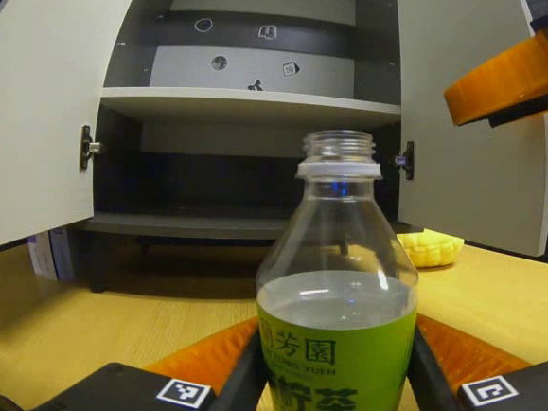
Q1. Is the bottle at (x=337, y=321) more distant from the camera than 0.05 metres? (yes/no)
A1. Yes

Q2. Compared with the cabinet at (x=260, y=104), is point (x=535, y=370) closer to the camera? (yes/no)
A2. Yes

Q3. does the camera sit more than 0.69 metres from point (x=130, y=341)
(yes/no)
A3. No

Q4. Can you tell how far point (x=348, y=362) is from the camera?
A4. 0.086 metres

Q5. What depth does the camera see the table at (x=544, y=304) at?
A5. 0.323 metres

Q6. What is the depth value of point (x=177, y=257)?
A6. 0.652 metres

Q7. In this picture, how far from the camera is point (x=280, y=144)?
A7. 0.664 metres

